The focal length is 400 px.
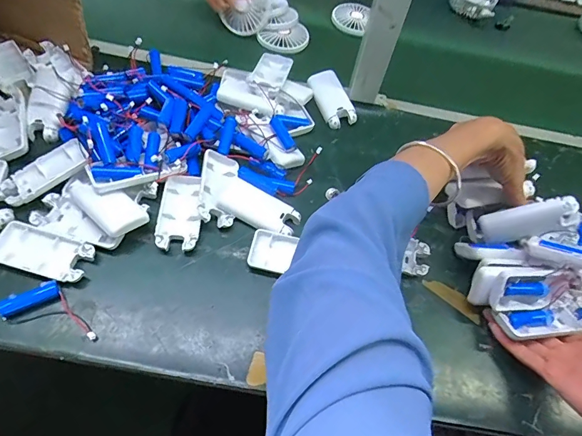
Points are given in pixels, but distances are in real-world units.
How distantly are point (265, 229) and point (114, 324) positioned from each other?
0.582 feet

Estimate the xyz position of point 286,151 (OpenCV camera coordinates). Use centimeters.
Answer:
(-0.6, -8.2, 49.2)

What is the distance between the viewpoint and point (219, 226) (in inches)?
17.62

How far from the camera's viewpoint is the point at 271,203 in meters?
0.460

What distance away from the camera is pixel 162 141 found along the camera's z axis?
47.2 centimetres

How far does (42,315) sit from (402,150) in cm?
36.9

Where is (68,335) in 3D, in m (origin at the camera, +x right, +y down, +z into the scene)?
(-0.208, 0.109, 0.371)

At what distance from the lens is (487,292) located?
1.322ft

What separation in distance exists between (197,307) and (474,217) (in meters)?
0.332

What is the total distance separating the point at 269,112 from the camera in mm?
520

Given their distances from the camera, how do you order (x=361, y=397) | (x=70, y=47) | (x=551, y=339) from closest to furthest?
(x=361, y=397)
(x=551, y=339)
(x=70, y=47)

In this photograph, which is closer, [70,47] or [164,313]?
[164,313]

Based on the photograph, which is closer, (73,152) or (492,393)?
(492,393)

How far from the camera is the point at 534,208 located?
41.7 cm

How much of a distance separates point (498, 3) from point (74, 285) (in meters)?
0.826

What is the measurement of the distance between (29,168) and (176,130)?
0.539ft

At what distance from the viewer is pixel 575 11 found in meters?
0.606

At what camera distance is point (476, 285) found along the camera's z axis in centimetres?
41.1

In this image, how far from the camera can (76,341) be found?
0.371 meters

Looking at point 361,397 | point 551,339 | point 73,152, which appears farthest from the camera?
point 73,152

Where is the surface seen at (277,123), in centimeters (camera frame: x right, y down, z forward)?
(-1.7, -12.1, 50.6)

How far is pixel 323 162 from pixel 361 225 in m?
0.268
